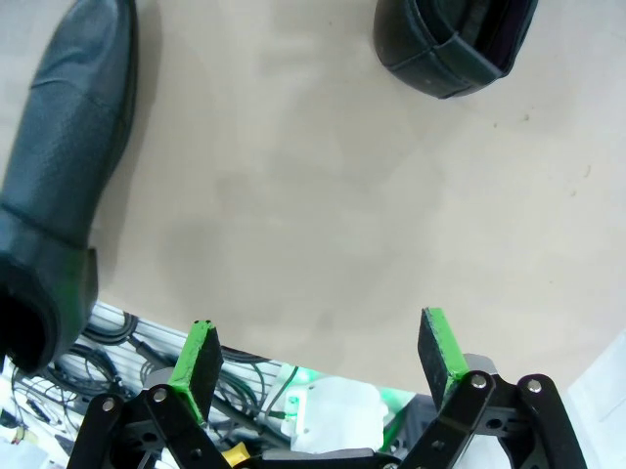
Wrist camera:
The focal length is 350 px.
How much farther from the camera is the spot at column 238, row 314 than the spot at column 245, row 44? Approximately 4.5in.
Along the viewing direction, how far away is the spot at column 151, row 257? Approximately 11.2in.
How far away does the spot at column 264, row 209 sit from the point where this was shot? Approximately 10.1in.
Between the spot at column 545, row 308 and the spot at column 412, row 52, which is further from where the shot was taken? The spot at column 545, row 308.
